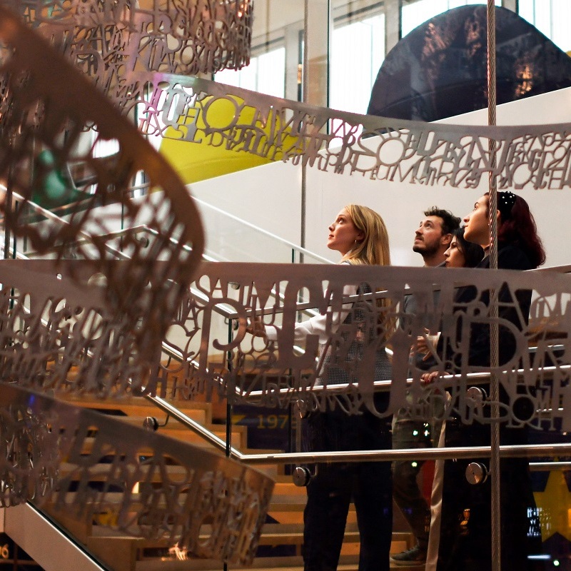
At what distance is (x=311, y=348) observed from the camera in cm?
175

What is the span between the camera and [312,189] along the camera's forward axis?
5.36 m

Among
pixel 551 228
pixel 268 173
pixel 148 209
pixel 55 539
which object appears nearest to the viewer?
pixel 148 209

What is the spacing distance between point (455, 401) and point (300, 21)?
432 centimetres

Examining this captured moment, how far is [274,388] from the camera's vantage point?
1763mm

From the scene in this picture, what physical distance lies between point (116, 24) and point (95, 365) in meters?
0.94

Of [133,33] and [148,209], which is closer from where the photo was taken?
[148,209]

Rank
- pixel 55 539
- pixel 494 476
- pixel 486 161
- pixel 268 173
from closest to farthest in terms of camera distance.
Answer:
pixel 494 476 → pixel 486 161 → pixel 55 539 → pixel 268 173

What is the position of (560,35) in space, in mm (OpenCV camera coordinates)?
(1336, -1215, 4438)

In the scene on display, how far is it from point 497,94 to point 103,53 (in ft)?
9.46

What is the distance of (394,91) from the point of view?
5160 mm

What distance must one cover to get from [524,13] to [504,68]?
1.00 ft

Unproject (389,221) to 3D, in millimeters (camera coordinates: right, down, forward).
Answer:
(562, -346, 4945)

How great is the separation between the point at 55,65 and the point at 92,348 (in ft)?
2.31

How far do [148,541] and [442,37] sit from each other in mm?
3277

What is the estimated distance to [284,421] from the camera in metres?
2.68

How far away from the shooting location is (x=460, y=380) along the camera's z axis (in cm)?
184

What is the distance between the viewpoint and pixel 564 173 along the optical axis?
95.7 inches

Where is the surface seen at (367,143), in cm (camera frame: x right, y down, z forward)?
(47, -80, 517)

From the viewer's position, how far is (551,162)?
2.43 meters

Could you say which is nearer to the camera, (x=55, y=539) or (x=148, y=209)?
(x=148, y=209)

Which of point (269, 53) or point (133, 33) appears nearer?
point (133, 33)

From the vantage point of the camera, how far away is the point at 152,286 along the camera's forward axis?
4.31ft
